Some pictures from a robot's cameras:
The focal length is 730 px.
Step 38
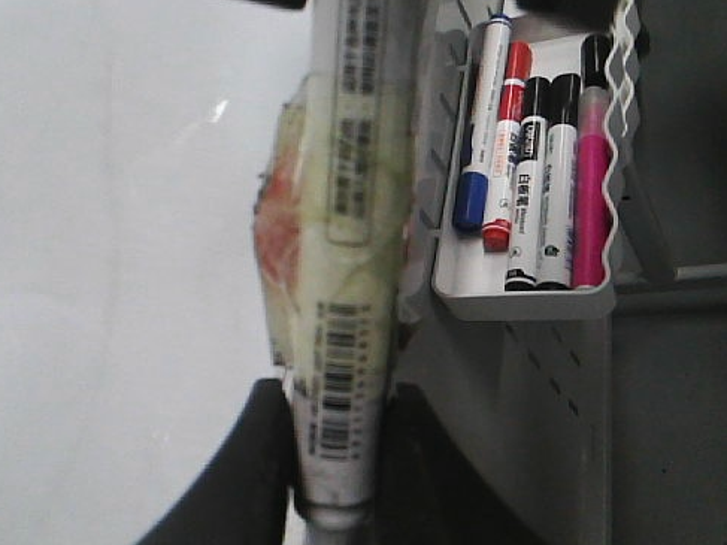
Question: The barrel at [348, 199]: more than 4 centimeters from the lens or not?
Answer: Yes

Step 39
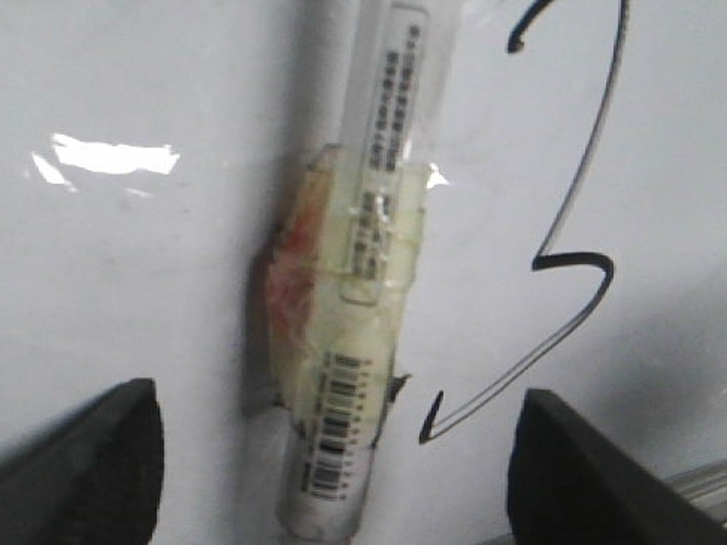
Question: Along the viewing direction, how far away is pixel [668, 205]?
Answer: It's 19.4 centimeters away.

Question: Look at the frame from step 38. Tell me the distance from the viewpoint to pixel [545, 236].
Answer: Close to 37.3 centimeters.

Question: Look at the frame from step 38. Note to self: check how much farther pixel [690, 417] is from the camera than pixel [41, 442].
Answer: 87.7 centimeters farther.

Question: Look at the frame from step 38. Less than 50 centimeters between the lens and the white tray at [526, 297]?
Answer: Yes

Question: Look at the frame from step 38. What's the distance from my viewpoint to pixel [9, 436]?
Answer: It's 17.6 centimeters away.

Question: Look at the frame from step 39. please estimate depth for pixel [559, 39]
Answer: Its depth is about 15.8 centimeters.

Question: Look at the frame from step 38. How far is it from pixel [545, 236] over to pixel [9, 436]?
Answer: roughly 27.0 centimeters

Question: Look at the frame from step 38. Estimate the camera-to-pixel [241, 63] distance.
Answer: 23.9 centimeters from the camera.

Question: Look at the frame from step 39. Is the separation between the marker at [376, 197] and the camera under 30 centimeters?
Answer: Yes

